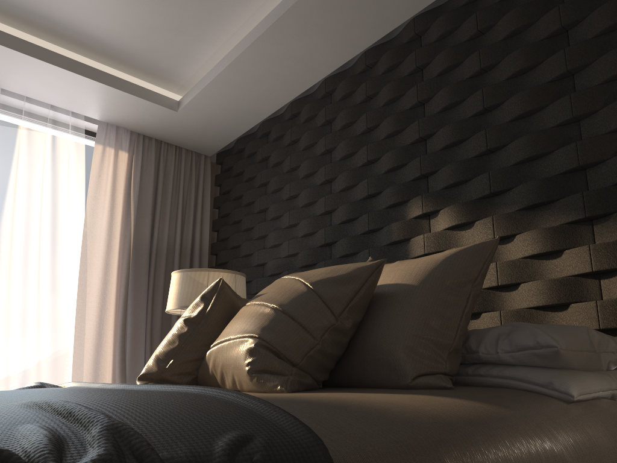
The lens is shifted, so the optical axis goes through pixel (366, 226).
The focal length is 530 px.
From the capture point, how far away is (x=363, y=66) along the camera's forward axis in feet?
10.3

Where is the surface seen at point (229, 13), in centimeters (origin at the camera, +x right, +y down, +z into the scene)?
(-80, -123, 308)

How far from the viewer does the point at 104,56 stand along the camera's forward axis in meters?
3.48

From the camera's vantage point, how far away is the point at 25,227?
3501mm

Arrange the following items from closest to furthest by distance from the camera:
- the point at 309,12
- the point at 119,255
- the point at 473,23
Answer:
the point at 473,23
the point at 309,12
the point at 119,255

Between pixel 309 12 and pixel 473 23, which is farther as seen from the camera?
pixel 309 12

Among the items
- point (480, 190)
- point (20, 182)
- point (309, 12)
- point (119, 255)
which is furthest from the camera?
point (119, 255)

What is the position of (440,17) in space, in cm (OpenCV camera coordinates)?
(37, -105, 267)

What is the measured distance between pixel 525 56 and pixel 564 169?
54 centimetres

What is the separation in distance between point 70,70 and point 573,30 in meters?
2.94

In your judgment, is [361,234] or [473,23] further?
[361,234]

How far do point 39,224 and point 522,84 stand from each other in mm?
3187

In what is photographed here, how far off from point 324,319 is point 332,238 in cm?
154

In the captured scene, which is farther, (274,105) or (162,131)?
(162,131)

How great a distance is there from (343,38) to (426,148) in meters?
0.88

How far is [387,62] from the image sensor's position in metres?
2.95

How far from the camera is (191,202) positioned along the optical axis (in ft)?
14.6

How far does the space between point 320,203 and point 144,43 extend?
1511mm

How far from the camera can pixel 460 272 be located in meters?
1.67

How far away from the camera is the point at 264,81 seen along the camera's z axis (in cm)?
347

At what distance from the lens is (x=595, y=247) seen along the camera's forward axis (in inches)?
74.0

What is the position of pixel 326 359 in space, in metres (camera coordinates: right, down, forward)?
(-0.12, 0.40, 1.59)

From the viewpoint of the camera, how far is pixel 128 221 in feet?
13.0
